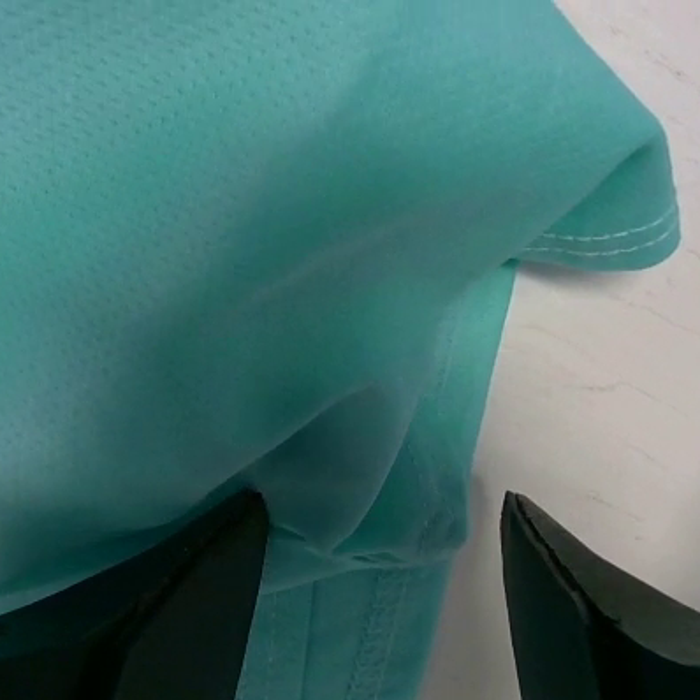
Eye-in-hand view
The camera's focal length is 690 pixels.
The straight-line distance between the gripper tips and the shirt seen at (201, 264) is 0.072 m.
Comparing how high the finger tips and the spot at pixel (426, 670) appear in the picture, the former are higher.
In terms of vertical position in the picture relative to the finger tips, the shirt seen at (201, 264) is further up.
